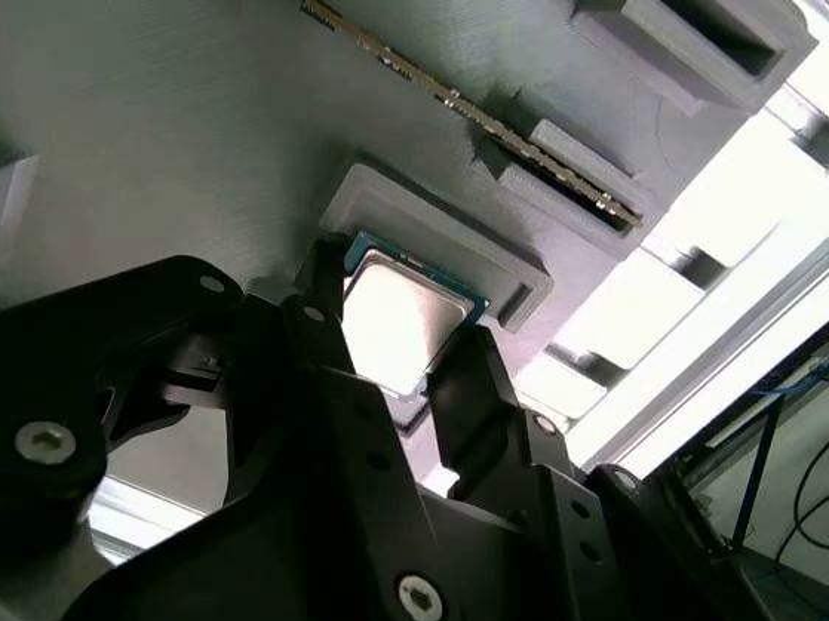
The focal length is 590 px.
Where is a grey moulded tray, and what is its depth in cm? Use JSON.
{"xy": [375, 200], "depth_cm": 13.6}
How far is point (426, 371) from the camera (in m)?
0.155
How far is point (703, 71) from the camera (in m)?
0.108
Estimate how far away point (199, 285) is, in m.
0.109
